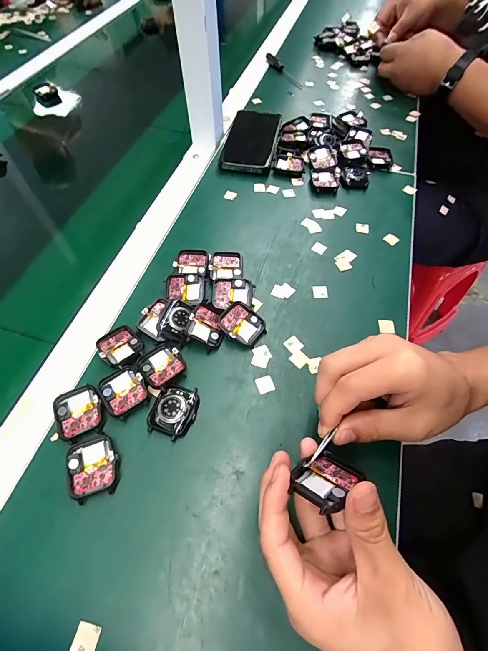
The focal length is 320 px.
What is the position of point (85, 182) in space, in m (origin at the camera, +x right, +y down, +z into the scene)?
(-0.640, -0.575, 1.305)

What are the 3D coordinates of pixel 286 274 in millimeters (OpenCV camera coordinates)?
(50, -59, 375)

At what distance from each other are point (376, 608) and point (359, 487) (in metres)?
0.060

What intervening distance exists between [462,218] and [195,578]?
0.731 m

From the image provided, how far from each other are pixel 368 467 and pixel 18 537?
0.279 metres

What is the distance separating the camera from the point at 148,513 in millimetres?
255

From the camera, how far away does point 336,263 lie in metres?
0.389

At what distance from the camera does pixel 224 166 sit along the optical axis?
47.0 centimetres

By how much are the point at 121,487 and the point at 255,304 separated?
8.27 inches

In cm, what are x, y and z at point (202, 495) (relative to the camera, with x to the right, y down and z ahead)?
(-3.3, 13.7, 26.0)

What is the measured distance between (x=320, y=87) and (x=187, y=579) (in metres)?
0.770

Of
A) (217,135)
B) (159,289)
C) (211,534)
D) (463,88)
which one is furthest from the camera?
(463,88)

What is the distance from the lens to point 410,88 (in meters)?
0.614

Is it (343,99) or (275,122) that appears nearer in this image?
(275,122)

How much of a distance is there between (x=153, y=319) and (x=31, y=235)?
706 millimetres

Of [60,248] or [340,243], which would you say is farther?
[60,248]

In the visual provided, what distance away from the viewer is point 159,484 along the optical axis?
26.4 cm

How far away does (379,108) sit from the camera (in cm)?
58.8

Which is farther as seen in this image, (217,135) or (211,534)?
(217,135)

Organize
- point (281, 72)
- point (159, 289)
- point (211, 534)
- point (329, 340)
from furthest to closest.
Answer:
point (281, 72) → point (159, 289) → point (329, 340) → point (211, 534)

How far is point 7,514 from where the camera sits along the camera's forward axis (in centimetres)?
25.1

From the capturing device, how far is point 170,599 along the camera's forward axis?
8.94 inches

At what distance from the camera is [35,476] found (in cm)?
26.5
